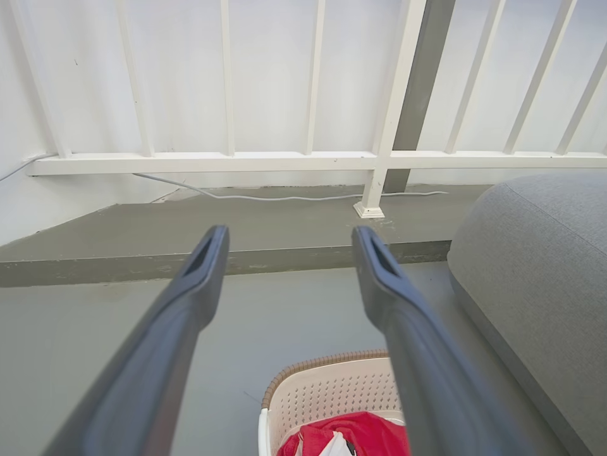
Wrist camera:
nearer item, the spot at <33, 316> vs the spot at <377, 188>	the spot at <33, 316>
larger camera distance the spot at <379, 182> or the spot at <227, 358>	the spot at <379, 182>
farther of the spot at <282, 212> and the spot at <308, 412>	the spot at <282, 212>
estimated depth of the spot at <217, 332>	631 mm
